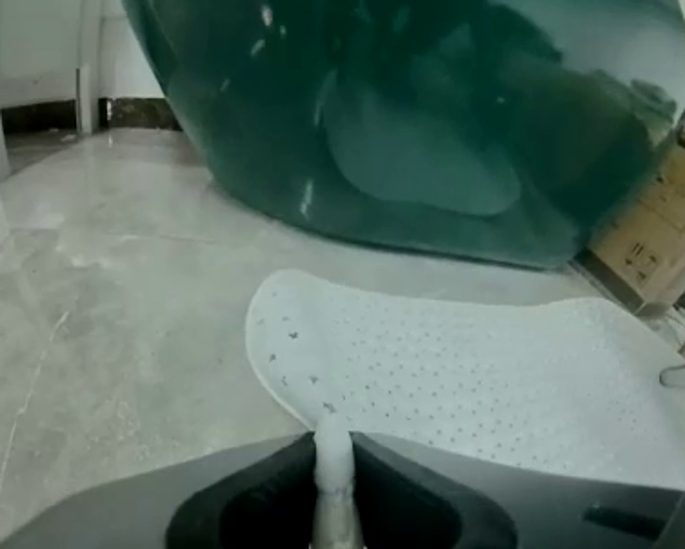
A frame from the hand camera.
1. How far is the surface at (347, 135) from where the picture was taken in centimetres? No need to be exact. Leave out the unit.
27
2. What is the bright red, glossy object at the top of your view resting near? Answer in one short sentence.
The glossy object at the top is green, not red, and it is near a white dotted item on the floor.
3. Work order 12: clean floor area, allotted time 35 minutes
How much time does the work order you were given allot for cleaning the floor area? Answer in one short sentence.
The work order allots 35 minutes.
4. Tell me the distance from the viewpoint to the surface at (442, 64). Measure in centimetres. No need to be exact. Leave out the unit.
23
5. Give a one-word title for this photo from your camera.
Gripping
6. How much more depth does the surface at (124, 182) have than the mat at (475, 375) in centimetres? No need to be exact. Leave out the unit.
15
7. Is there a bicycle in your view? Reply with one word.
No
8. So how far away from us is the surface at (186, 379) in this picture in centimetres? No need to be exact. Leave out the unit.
17
